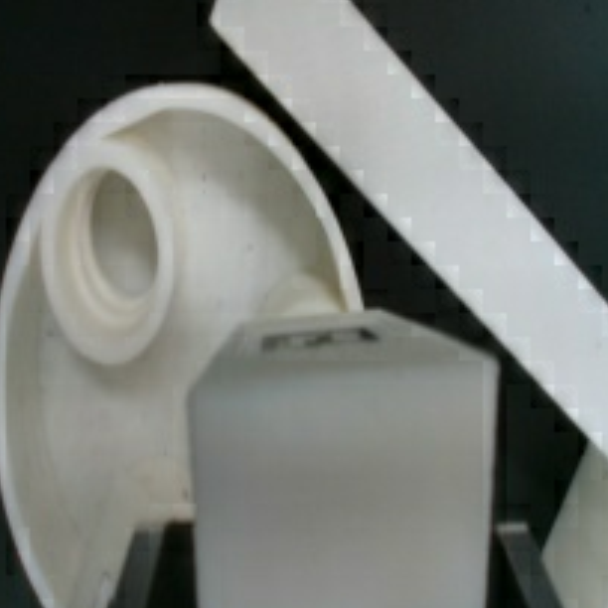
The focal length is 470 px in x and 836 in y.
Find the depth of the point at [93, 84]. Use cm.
14.3 cm
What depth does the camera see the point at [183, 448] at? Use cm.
15.5 cm
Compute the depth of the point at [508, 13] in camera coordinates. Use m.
0.152 m
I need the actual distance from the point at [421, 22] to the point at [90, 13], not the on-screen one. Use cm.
10.1 cm
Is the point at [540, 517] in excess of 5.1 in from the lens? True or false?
true
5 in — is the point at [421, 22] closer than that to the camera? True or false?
false
